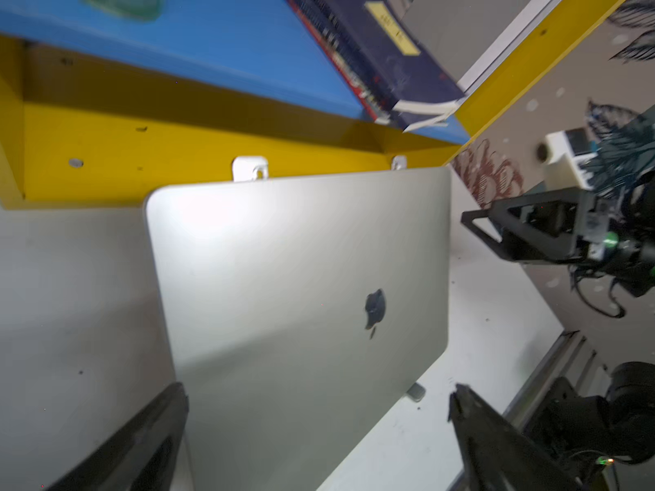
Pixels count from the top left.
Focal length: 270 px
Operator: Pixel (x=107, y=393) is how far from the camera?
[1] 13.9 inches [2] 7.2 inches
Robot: [2]
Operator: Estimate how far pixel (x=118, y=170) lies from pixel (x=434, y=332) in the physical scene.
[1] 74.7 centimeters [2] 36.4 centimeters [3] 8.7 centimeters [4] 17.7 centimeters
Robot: [2]
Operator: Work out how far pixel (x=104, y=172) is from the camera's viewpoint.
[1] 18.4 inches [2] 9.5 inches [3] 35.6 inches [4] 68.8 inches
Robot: [2]
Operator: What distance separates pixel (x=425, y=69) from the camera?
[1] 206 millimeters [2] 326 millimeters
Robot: [2]
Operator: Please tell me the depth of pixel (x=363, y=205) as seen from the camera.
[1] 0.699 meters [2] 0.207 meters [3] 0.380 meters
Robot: [2]
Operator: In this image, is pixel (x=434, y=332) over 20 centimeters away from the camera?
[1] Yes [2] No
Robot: [1]
